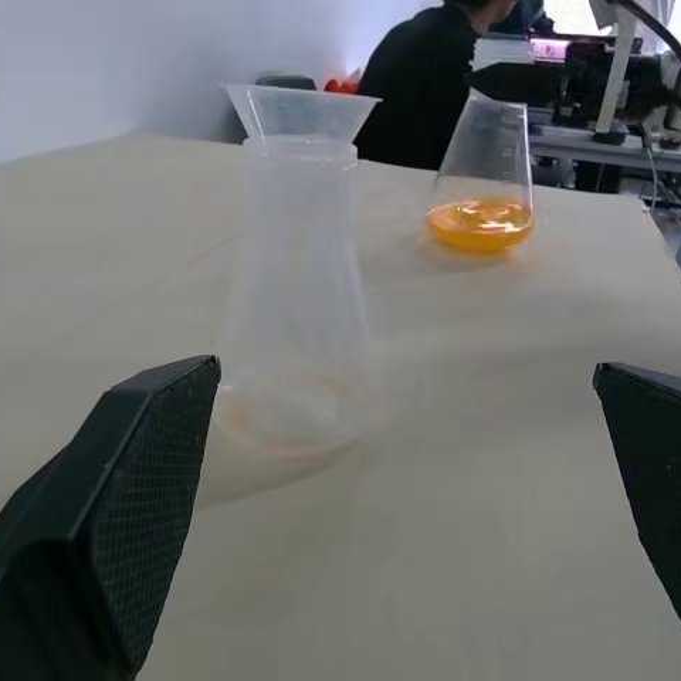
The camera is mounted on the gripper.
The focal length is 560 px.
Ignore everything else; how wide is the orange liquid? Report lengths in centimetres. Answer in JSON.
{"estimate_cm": 4.2}
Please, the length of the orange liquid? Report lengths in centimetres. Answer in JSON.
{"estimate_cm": 8.2}
